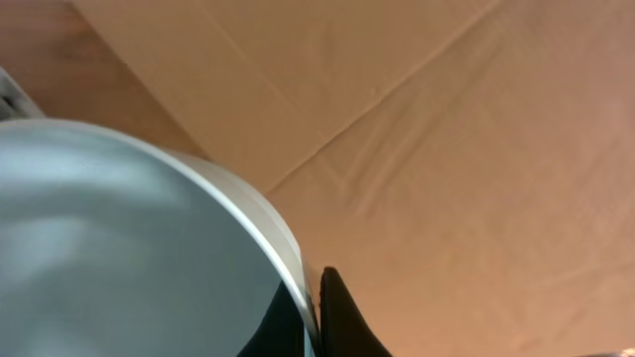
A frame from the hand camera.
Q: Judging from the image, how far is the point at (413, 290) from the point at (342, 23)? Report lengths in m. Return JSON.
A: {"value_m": 0.343}
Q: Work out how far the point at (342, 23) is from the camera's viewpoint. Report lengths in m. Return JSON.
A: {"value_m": 0.315}
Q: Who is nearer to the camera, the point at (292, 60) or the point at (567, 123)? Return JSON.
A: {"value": "point at (567, 123)"}
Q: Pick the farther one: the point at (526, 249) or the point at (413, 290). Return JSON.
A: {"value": "point at (413, 290)"}
